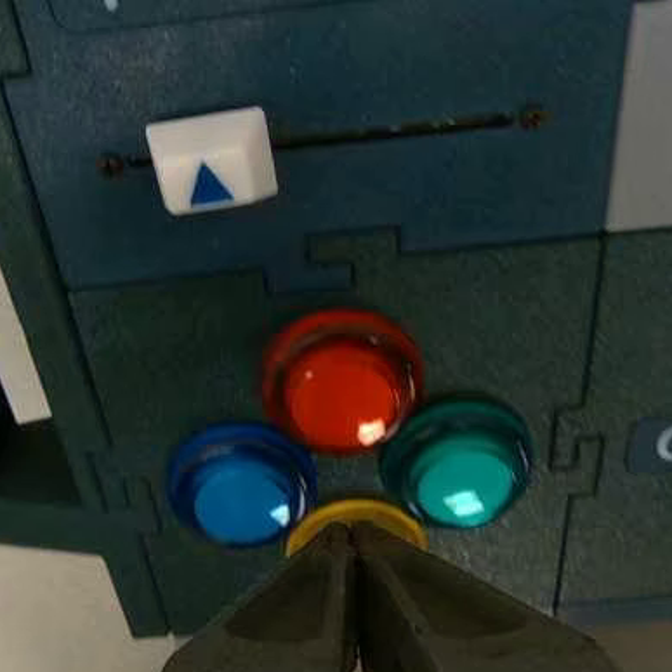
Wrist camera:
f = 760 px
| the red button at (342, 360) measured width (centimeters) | 3.1 |
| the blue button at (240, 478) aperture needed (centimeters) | 3.1 |
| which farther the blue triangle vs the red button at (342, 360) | red button |
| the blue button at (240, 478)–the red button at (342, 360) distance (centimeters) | 3.4 |
